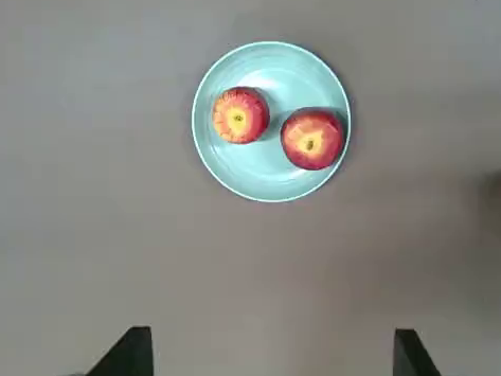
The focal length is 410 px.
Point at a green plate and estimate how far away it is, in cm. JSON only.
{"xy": [293, 79], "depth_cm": 51.5}
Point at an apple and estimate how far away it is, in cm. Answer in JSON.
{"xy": [239, 108], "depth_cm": 47.1}
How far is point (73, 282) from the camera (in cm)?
62.1
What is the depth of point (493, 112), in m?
0.52
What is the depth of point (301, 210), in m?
0.57
